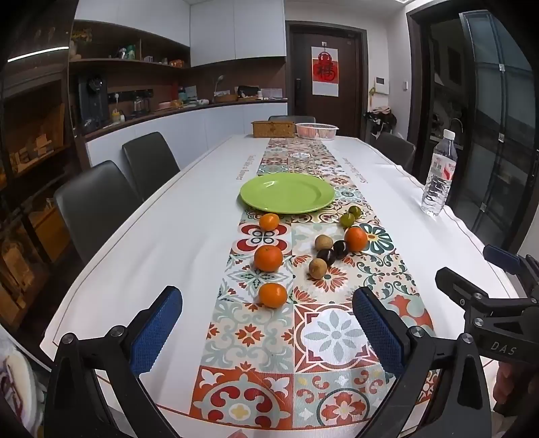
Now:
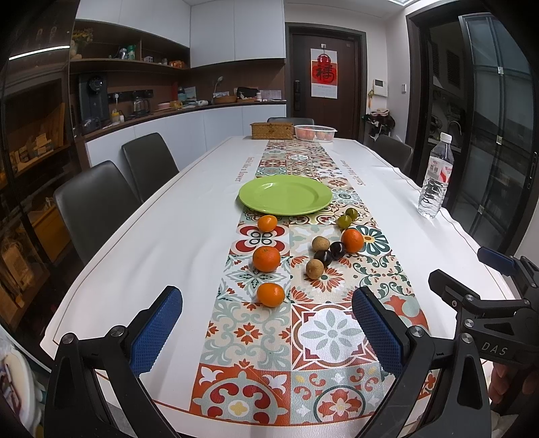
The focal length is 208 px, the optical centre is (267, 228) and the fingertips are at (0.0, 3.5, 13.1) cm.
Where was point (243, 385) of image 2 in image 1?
[245, 389]
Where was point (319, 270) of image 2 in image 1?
[322, 269]
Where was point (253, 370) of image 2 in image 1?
[255, 373]
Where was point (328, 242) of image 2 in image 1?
[332, 241]
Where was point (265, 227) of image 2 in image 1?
[267, 225]
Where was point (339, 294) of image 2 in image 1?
[342, 294]
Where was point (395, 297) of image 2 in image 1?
[400, 296]
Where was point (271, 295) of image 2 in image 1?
[273, 296]
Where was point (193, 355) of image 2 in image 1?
[194, 357]
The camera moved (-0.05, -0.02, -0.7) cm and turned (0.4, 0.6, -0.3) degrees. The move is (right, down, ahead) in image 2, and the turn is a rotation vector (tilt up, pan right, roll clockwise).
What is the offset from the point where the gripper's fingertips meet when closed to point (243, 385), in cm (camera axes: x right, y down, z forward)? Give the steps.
Same point in image 1: (245, 389)
Lens distortion: too large to triangulate
Estimated depth: about 16.5 cm
Right of the camera: about -2.4 cm
Down from the camera: about 15.9 cm
From the fingertips = (right, down, depth) - fingertips = (-2.4, 15.9, 16.5) - (0.0, 3.5, 13.1) = (-2.4, 12.4, 3.4) cm
Would the fingertips close on that exact spot? no
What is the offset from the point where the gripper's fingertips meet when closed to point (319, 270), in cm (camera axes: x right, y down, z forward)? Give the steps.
Same point in image 1: (322, 269)
Lens distortion: small
With the camera's turn undone = (322, 269) rotated by (-0.4, -0.6, 0.3) degrees = (320, 271)
Disparity in x = 320 - 319 = 1 px, too small to triangulate
Estimated depth: about 27.6 cm
Right of the camera: about 7.2 cm
Down from the camera: about 5.7 cm
From the fingertips = (right, down, depth) - fingertips = (7.2, 5.7, 27.6) - (0.0, 3.5, 13.1) = (7.2, 2.2, 14.5) cm
Would the fingertips close on that exact spot? no
